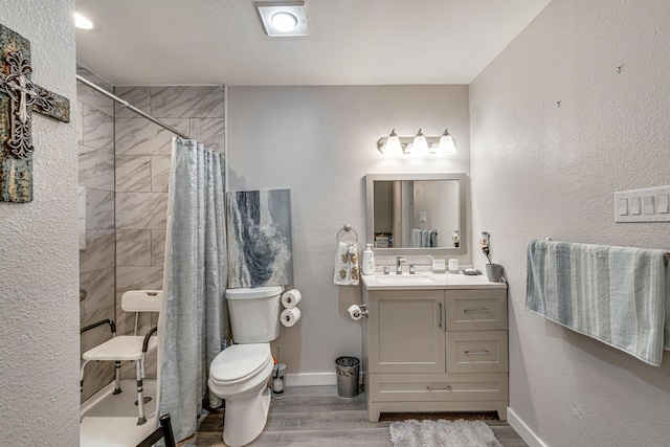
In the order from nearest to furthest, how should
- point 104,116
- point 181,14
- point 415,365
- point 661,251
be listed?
point 661,251, point 181,14, point 415,365, point 104,116

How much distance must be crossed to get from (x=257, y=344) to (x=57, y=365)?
1394mm

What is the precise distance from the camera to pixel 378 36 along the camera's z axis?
1.78m

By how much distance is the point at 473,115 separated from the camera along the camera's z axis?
7.74 feet

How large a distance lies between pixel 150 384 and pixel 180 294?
3.69ft

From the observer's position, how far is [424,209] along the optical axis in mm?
2432

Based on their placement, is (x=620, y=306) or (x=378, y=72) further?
(x=378, y=72)

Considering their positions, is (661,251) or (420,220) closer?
(661,251)

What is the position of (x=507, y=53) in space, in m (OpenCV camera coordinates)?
(1.09, -1.07, 1.88)

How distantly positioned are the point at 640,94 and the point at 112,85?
322 centimetres

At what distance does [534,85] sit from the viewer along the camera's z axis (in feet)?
5.34

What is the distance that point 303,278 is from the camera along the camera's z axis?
242 centimetres

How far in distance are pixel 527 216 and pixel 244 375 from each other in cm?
185

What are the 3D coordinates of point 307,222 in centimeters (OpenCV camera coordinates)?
(-22, -1, 242)

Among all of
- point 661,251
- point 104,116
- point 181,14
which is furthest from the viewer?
point 104,116

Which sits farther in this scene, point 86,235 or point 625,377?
point 86,235

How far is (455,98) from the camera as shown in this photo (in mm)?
2422

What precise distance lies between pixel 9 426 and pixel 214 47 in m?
1.99

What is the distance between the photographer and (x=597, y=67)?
1.25 metres

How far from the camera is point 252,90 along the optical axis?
241 centimetres

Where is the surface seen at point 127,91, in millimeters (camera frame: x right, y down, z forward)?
(-1673, -1062, 2402)

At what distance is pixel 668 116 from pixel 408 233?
5.17 ft

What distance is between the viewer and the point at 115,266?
2350 millimetres
